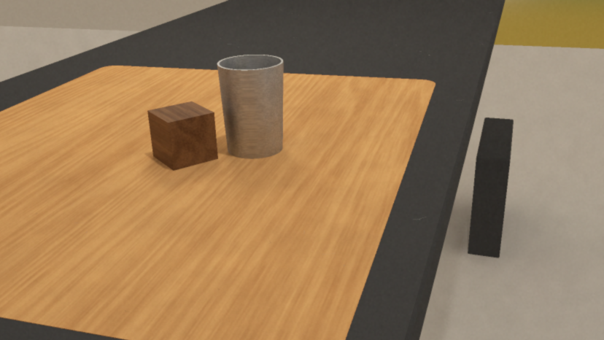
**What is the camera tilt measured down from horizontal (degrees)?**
23

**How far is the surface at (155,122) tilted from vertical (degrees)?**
0

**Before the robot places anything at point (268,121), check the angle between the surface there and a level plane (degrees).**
87

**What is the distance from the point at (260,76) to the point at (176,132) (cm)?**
7.1

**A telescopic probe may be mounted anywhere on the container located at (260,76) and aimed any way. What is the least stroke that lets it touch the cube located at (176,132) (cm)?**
1.0

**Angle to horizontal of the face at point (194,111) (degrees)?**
0

